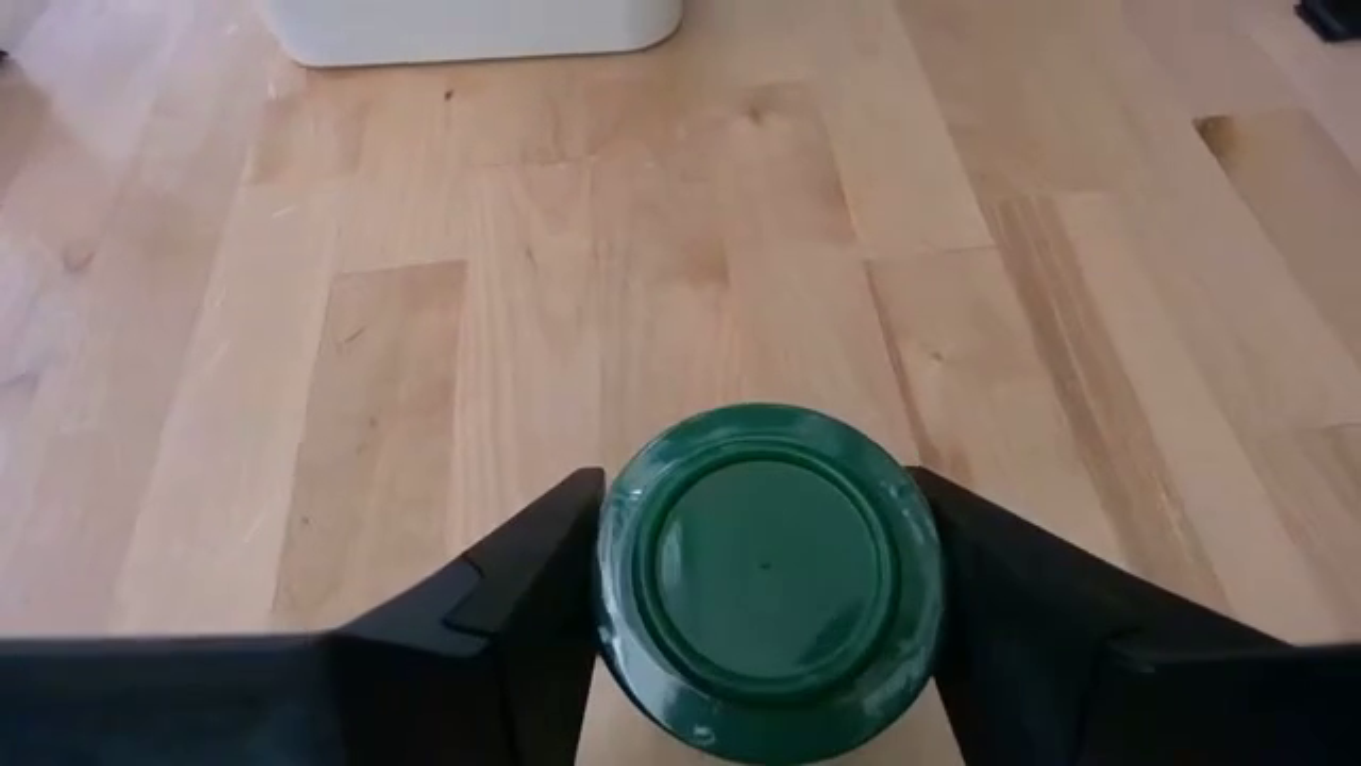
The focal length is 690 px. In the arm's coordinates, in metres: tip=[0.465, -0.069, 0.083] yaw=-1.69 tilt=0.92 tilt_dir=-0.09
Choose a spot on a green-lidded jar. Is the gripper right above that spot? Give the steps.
Green-lidded jar: pixel (766, 575)
Where the gripper would land: (749, 510)
Offset right in the image ≈ 0.000 m
Offset up in the image ≈ -0.018 m
Image right, in the arm's axes = (cos(yaw), sin(yaw)) = (cos(-1.69), sin(-1.69)) = (-0.119, -0.993)
Image up, in the arm's axes = (-sin(yaw), cos(yaw)) = (0.993, -0.119)
Move = offset right · image right + offset up · image up = 0.000 · (-0.119, -0.993) + (-0.018) · (0.993, -0.119) = (-0.018, 0.002) m
Goal = tip + move = (0.465, -0.069) + (-0.018, 0.002) = (0.447, -0.067) m
Distance to move = √((-0.018)² + 0.002²) = 0.018 m
Lined up (within 0.02 m)? 0.018 < 0.02, so yes
